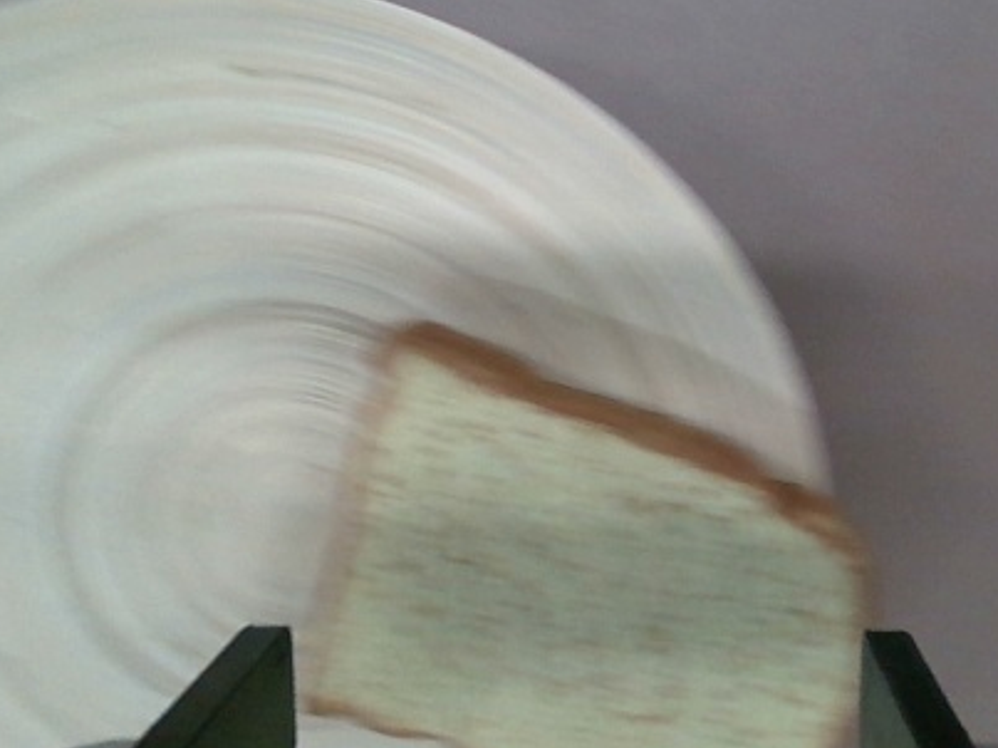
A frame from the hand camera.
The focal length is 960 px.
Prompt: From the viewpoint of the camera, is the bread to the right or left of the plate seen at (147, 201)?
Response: Right.

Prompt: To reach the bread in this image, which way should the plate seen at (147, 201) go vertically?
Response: Down.

